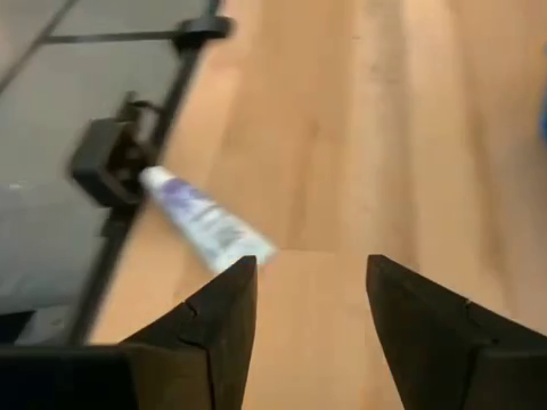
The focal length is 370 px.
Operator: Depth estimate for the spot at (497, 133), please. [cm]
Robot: That's 24.7 cm.
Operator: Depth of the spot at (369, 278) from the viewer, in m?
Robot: About 0.104 m.
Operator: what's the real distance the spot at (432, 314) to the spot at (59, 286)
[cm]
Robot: roughly 53.4 cm
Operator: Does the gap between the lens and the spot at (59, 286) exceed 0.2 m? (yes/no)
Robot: Yes
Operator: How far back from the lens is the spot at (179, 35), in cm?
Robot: Its depth is about 36.1 cm.
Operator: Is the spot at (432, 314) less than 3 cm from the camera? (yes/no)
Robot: No
